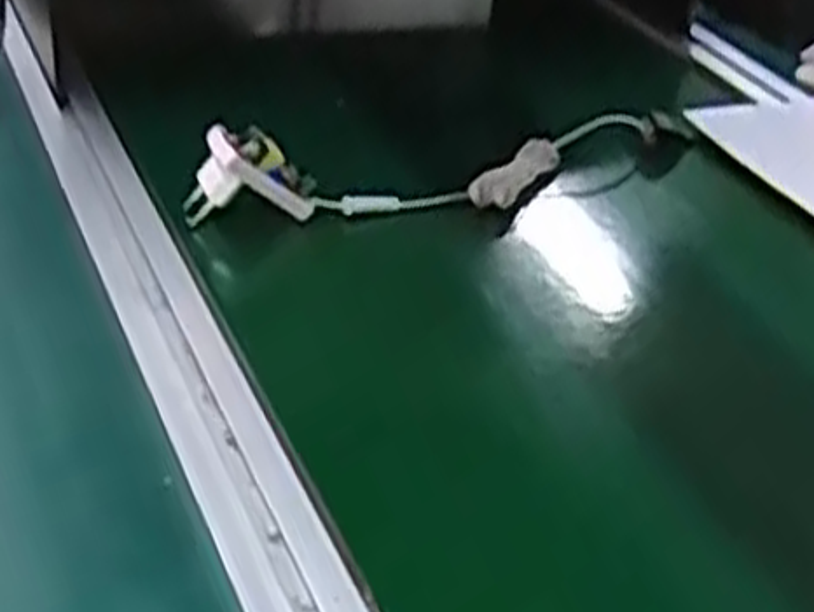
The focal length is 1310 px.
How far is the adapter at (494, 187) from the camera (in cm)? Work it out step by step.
Edges: (208, 156), (694, 140)
True size: about 26.9 cm
Size in pixels = sqrt((694 - 208)^2 + (156 - 140)^2) = 486 px
Depth = focal length * true size / size in pixels = 1310 * 26.9 / 486 = 72.5 cm
